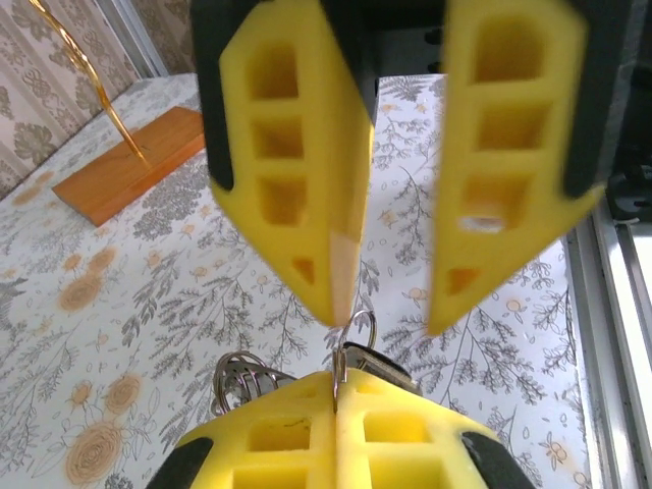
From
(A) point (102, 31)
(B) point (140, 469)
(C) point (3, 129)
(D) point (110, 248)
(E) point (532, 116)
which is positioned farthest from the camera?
(A) point (102, 31)

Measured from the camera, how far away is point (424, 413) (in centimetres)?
7.0

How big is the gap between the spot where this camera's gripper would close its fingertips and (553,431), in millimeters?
194

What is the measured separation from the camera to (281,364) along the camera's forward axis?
0.290 m

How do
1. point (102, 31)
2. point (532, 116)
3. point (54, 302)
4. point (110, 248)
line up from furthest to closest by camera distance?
point (102, 31)
point (110, 248)
point (54, 302)
point (532, 116)

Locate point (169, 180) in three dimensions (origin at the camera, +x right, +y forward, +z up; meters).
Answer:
(-0.200, 0.495, 0.081)

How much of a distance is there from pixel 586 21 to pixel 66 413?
380mm

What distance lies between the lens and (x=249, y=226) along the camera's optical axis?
3.18 inches

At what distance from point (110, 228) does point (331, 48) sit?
0.455 metres

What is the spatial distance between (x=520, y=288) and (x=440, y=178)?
0.253m

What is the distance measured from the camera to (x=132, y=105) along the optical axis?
690mm

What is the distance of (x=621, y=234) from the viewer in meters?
0.301

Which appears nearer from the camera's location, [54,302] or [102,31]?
[54,302]

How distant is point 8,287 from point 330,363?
14.77 inches

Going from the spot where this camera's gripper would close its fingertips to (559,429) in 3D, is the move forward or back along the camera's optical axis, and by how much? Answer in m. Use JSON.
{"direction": "forward", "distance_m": 0.129}

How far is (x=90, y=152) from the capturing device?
0.602m

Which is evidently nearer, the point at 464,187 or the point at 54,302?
the point at 464,187

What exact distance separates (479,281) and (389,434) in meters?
0.032

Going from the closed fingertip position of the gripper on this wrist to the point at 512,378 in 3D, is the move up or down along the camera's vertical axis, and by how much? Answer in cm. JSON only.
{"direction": "down", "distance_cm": 4.9}

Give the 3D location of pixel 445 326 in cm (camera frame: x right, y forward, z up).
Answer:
(2.2, 7.6, -1.6)

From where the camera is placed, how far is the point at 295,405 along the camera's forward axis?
74mm

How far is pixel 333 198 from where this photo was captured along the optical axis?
0.259ft

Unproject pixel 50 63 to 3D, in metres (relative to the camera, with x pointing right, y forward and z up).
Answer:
(-0.449, 0.632, 0.292)

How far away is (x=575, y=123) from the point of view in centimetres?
6.0

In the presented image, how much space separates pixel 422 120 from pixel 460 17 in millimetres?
421

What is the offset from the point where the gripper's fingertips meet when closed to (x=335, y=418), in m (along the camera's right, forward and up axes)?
(-0.001, -0.024, 0.004)

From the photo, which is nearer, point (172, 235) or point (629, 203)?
point (629, 203)
